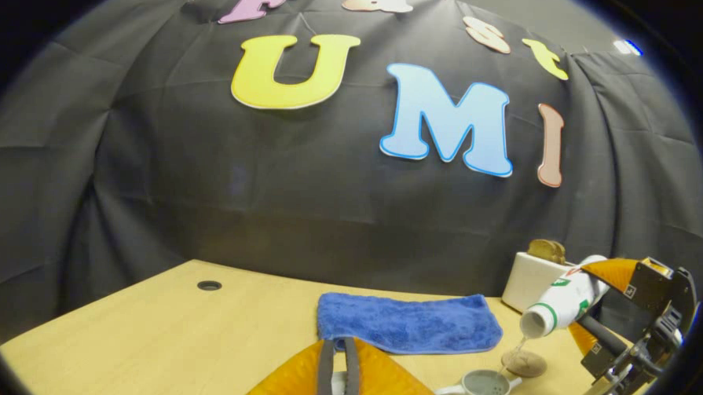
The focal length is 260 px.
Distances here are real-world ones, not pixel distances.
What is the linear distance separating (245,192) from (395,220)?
15.05 inches

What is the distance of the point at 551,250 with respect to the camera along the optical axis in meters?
0.464

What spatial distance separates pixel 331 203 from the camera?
2.012 ft

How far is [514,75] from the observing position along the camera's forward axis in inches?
24.23

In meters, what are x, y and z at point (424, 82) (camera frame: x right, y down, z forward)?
(0.202, -0.370, 0.617)

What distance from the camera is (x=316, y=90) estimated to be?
1.922 feet

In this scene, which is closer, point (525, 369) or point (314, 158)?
point (525, 369)

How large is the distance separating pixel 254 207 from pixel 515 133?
77.1 centimetres

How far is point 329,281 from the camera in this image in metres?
0.625

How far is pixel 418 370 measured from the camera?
26.3 centimetres

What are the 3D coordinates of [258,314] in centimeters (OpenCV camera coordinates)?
(-16.6, 23.1, 38.3)

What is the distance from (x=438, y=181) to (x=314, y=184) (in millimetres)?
307

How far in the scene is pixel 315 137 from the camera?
1.998 ft

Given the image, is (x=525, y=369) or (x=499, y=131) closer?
(x=525, y=369)

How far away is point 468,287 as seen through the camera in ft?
2.041

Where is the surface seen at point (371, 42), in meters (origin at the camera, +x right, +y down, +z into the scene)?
(0.067, -0.537, 0.627)

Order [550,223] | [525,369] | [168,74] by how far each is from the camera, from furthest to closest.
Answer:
[550,223] → [168,74] → [525,369]

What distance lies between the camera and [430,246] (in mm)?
617

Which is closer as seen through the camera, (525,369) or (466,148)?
(525,369)

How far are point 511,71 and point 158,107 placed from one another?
109.7 centimetres

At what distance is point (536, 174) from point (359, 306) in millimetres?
660

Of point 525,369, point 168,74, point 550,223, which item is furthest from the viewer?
point 550,223

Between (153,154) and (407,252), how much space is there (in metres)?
0.764
